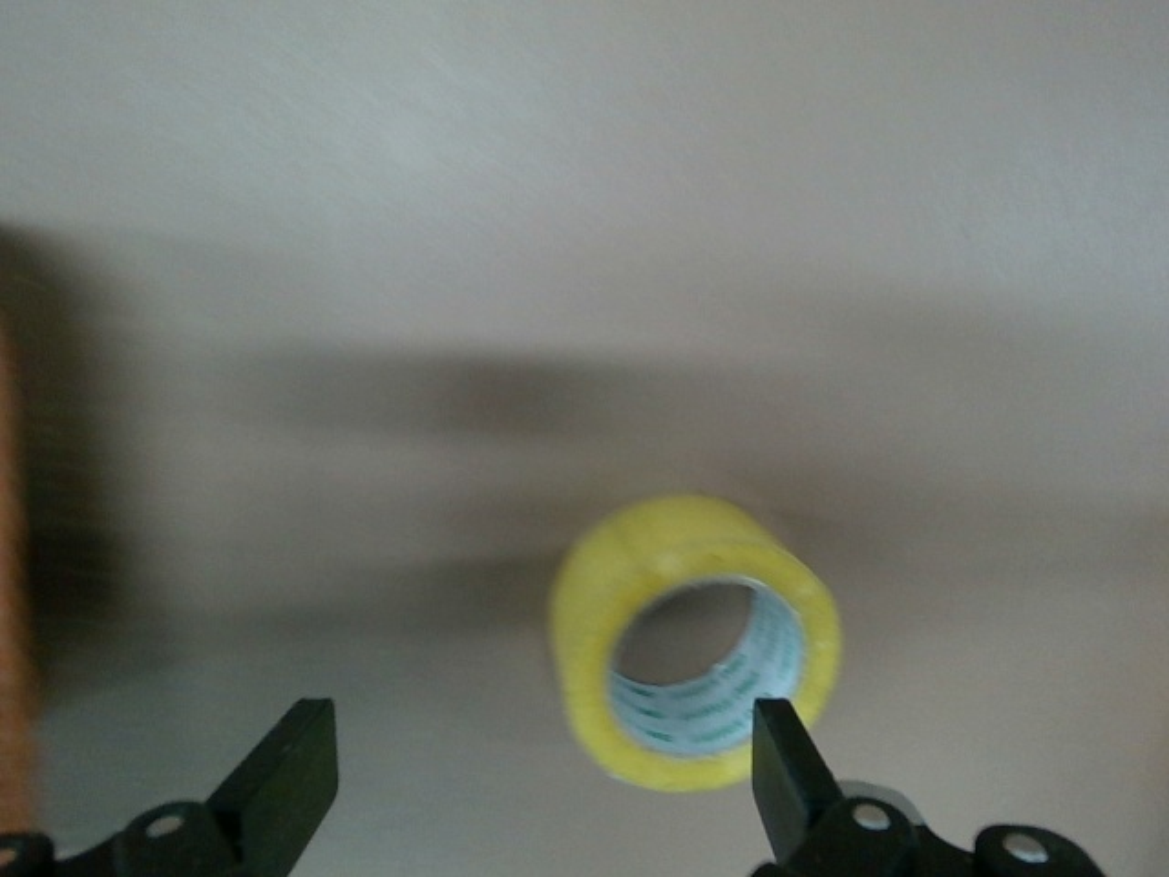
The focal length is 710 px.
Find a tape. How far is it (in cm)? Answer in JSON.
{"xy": [667, 739], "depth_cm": 29.0}
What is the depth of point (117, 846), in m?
0.099
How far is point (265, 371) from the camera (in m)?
0.254
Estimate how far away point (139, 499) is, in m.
0.255
